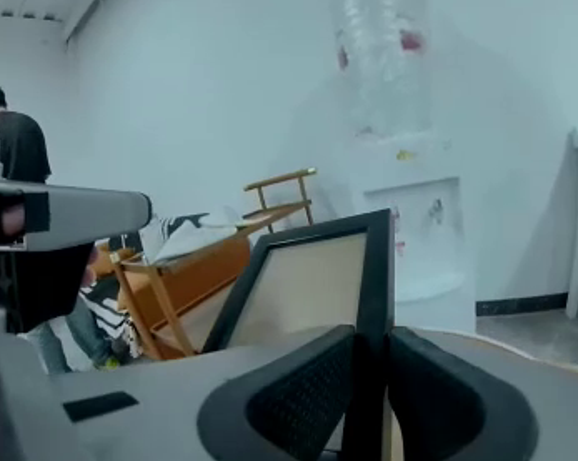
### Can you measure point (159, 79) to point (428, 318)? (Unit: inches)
Roughly 78.8 inches in a straight line.

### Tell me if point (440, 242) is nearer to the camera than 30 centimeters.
No.

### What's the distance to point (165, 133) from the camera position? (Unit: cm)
Roughly 162.6 centimeters.

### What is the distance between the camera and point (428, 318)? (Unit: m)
Roughly 0.622 meters from the viewpoint.

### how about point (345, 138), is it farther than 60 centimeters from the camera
Yes.

